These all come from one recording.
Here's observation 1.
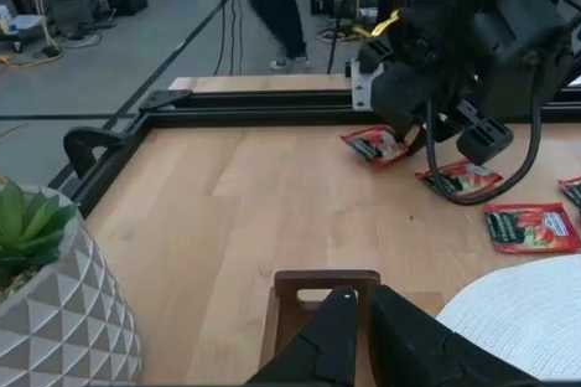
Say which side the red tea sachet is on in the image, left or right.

Right

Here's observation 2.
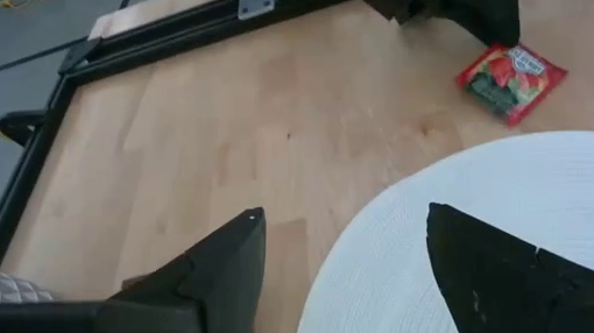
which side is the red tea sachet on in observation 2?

Right

